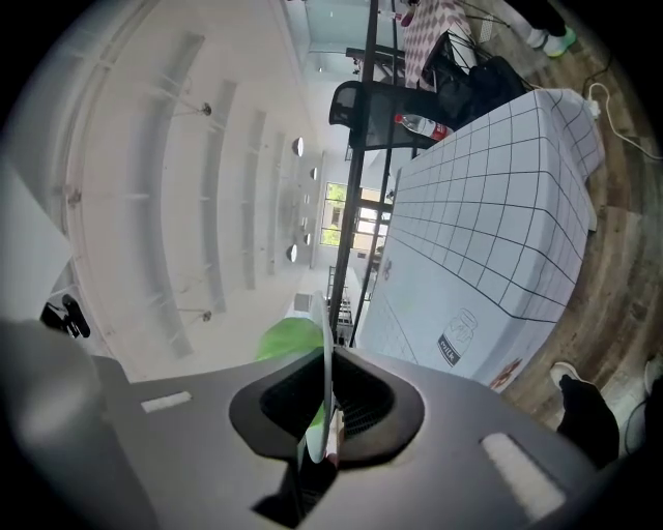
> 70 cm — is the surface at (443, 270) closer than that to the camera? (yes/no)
Yes
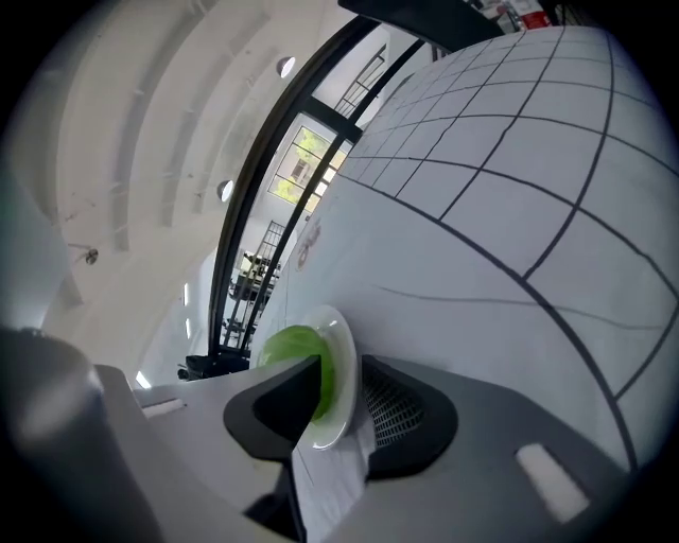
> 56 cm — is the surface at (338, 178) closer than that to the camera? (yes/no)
Yes
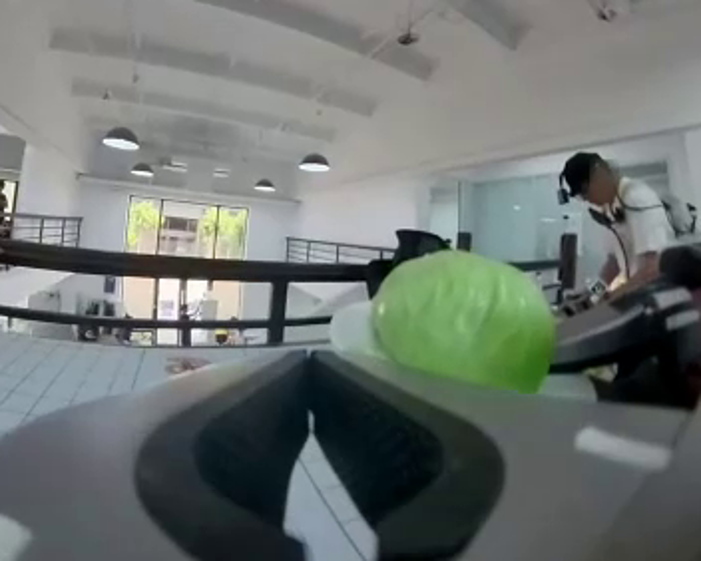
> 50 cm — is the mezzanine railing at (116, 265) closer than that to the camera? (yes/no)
No
